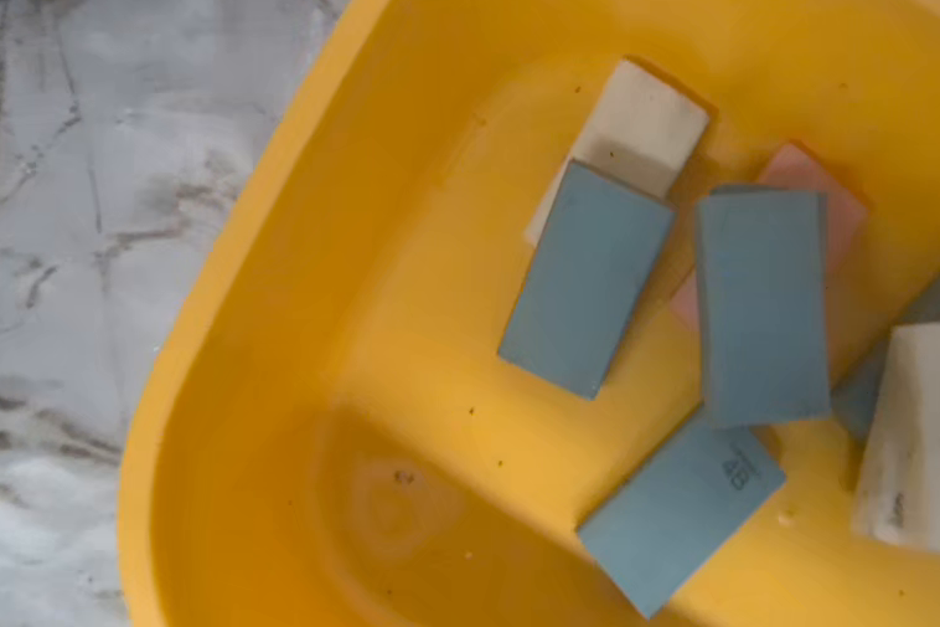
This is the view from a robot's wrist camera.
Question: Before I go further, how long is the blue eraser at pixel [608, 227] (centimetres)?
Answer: 4

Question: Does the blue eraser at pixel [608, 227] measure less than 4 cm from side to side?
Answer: yes

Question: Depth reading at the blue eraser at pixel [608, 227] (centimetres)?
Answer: 17

